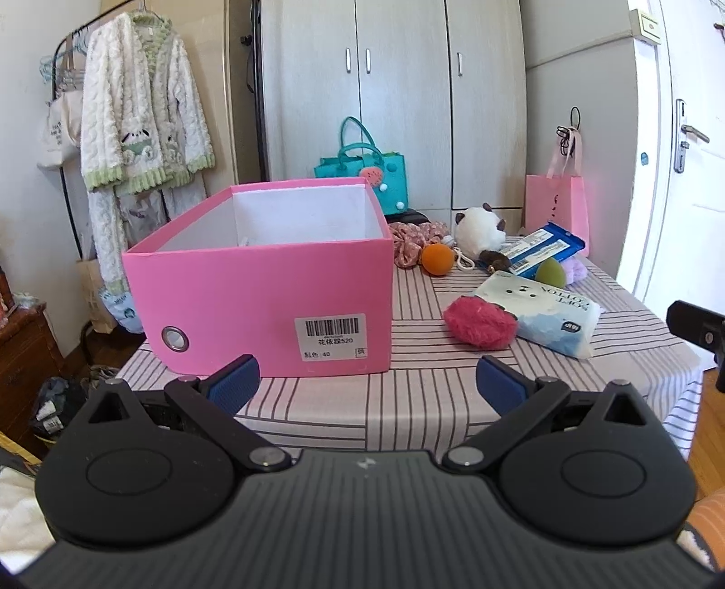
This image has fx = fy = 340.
distance from the spot at pixel 97,373 to the spot at pixel 248,140?
[a] 4.6 inches
[b] 47.0 inches
[c] 10.0 inches
[d] 21.7 inches
b
distance from the spot at pixel 120,109 to the spot at pixel 530,87?
[a] 59.7 inches
[b] 31.0 inches
[c] 114.9 inches
a
distance from the spot at pixel 584,90 to the spot at pixel 299,120?
[a] 39.1 inches
[b] 83.0 inches
a
Could you figure out which of the spot at pixel 530,87 and the spot at pixel 120,109 is farther away?
[a] the spot at pixel 120,109
[b] the spot at pixel 530,87
b
When you look at this photo, can you tell me which of the two, the spot at pixel 584,90 or the spot at pixel 299,120, is positioned farther away from the camera that took it?
[a] the spot at pixel 584,90
[b] the spot at pixel 299,120
b
Depth estimate for the spot at pixel 248,140, please.
[a] 52.4 inches
[b] 36.5 inches
a
In this photo, does the spot at pixel 89,327 lie less than 70 inches from the point the shot was taken from?
[a] Yes
[b] No
a
